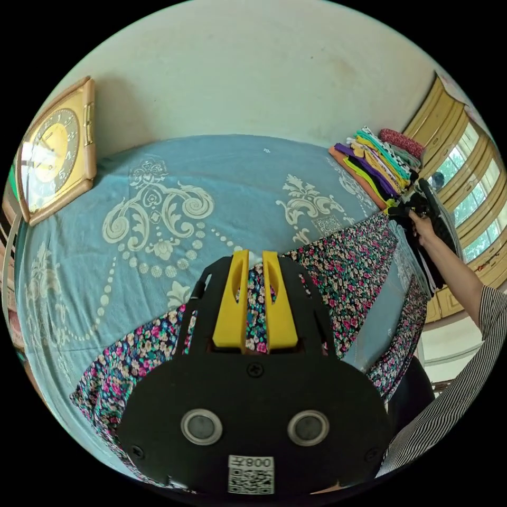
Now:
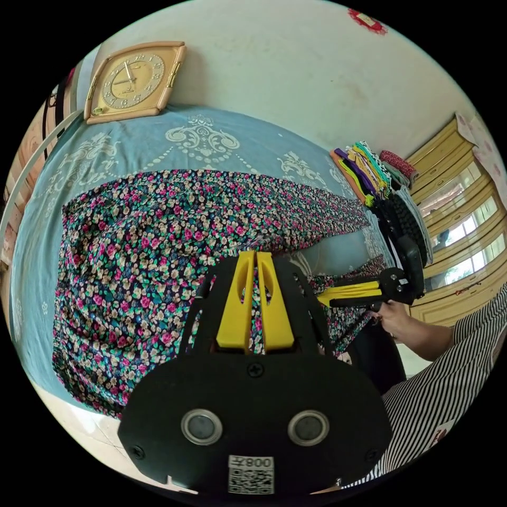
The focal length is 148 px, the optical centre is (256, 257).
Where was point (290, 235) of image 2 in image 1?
hidden
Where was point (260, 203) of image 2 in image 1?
hidden
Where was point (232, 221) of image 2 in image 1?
hidden
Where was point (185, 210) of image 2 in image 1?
hidden
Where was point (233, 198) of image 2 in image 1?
hidden
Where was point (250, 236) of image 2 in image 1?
hidden
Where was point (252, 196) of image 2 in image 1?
hidden
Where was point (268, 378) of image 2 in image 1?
on the gripper
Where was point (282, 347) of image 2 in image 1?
on the gripper
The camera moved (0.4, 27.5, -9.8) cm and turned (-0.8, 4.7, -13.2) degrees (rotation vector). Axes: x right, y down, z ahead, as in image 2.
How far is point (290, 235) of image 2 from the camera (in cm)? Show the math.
Match in image 1: hidden, so can't triangulate
Depth by eye ≈ 37.2 cm
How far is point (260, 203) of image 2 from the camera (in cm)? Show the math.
Match in image 1: hidden, so can't triangulate
Depth by eye ≈ 38.1 cm
